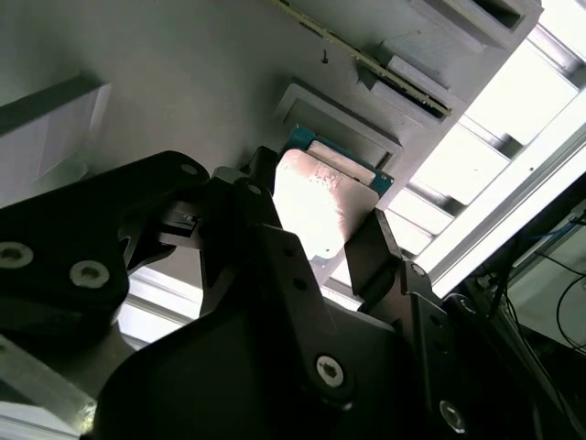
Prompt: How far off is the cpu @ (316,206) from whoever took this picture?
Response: About 14.7cm.

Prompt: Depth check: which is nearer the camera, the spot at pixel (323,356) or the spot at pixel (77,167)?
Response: The spot at pixel (323,356) is closer.

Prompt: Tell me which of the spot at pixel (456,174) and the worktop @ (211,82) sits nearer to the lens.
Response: That's the worktop @ (211,82).

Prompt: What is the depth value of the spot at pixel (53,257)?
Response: Roughly 6.5cm.

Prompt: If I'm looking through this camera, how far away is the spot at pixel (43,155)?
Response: Maybe 13.2cm.

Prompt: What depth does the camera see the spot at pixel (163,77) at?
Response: Estimated at 15.5cm.

